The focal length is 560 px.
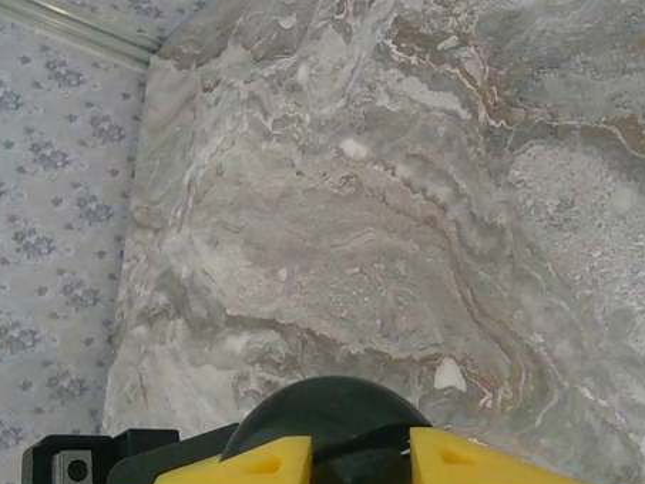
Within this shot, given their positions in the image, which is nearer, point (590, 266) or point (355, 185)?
point (590, 266)

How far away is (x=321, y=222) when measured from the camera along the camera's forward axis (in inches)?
16.36

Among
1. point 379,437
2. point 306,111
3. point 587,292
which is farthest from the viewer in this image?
point 306,111

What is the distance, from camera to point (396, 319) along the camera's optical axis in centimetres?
33.8

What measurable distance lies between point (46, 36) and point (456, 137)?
639mm

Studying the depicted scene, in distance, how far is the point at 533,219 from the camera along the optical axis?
277mm

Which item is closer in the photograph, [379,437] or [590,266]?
[379,437]

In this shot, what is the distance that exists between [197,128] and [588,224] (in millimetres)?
465

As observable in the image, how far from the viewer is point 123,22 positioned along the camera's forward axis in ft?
2.516

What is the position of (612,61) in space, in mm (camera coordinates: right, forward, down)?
(139, 259, -87)

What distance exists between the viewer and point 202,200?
0.576m

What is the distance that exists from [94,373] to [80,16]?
0.469 m

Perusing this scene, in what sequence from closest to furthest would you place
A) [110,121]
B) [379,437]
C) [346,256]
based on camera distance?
1. [379,437]
2. [346,256]
3. [110,121]

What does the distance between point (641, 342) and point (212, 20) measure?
1.885 ft

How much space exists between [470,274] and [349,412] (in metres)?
0.218

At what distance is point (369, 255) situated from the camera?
36.7cm

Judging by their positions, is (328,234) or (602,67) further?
(328,234)

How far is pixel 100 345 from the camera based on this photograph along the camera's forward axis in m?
0.739

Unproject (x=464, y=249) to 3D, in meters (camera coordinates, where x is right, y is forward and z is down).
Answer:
(0.080, 0.308, 0.004)

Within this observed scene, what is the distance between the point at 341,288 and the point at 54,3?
1.963 feet

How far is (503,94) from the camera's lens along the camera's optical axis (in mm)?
306

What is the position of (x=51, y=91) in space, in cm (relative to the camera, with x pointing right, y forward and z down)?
(-35.0, 74.1, -19.5)

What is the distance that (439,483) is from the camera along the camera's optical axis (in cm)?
7.1
